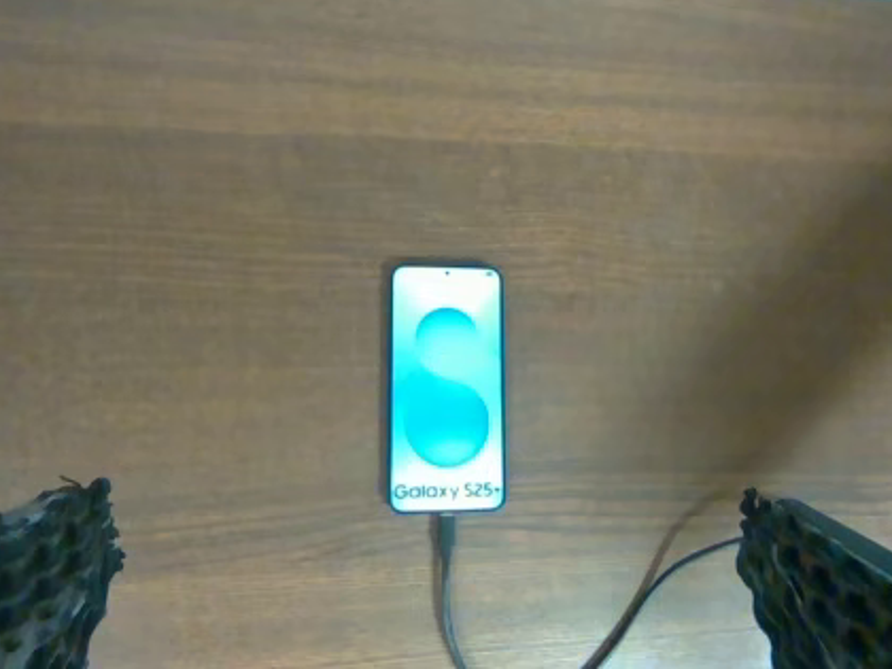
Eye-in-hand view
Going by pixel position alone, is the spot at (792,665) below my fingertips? Yes.
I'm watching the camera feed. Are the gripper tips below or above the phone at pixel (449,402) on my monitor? Below.
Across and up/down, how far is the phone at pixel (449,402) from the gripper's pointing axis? Right by 0.4 centimetres, then down by 19.1 centimetres.
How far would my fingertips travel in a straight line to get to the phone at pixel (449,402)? 35.3 centimetres.
